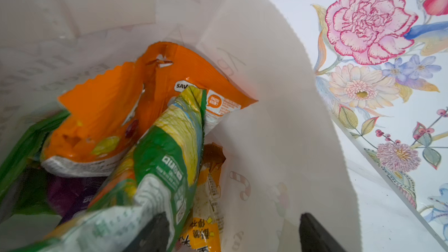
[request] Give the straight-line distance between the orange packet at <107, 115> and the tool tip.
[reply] ~0.097 m
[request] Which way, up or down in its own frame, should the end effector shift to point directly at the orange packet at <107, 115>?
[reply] up
